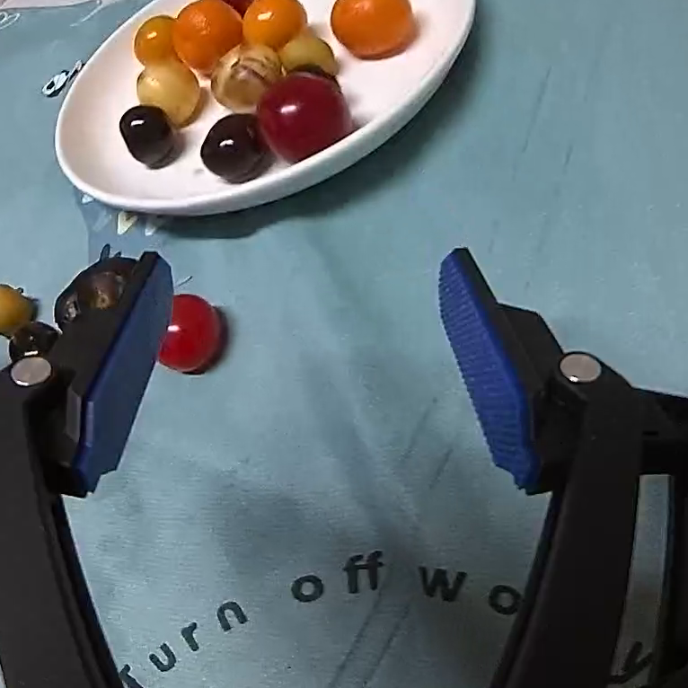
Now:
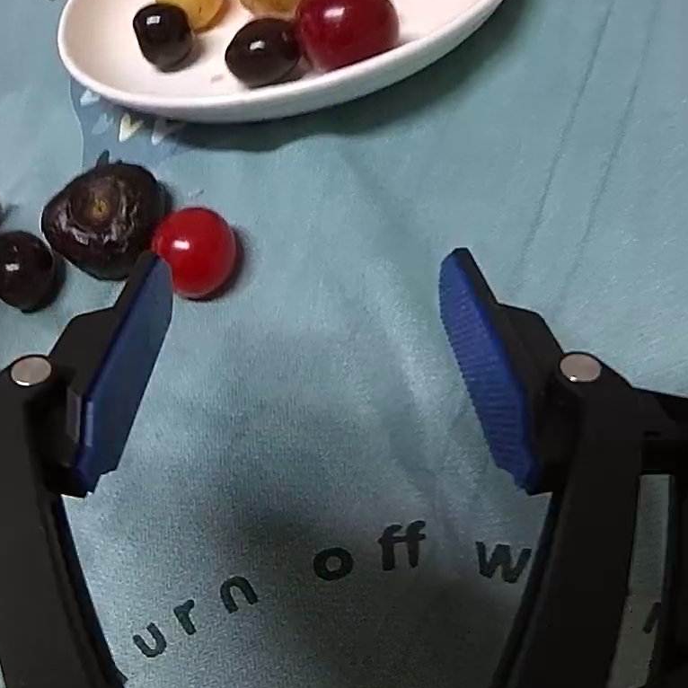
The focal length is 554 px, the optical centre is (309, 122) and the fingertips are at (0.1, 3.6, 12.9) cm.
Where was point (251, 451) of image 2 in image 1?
[238, 498]
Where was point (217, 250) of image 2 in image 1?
[203, 330]
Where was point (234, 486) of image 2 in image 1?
[225, 527]
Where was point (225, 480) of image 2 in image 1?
[217, 523]
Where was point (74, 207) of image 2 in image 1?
[80, 301]
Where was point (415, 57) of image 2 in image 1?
[370, 137]
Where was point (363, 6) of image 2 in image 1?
[314, 101]
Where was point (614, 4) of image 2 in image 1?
[557, 59]
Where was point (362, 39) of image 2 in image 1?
[317, 131]
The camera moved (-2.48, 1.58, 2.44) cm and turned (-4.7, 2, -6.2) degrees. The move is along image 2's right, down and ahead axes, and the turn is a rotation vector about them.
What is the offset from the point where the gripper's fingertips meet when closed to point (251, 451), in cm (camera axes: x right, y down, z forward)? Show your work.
In image 1: (238, 498)
Lens distortion: too large to triangulate
Depth by eye ≈ 13.4 cm
Right of the camera ≈ -1.6 cm
Down from the camera ≈ 9.2 cm
From the fingertips = (right, down, depth) - fingertips = (-1.6, 9.2, 13.4) - (0.1, 3.6, 12.9) = (-1.7, 5.6, 0.5) cm
Between the fingers? no
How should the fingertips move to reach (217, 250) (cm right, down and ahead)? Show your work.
In image 1: (203, 330)
Lens distortion: too large to triangulate
Depth by eye ≈ 17.3 cm
Right of the camera ≈ -3.0 cm
Down from the camera ≈ 4.1 cm
From the fingertips = (right, down, depth) - fingertips = (-3.0, 4.1, 17.3) - (0.1, 3.6, 12.9) = (-3.1, 0.5, 4.4) cm
Between the fingers? no
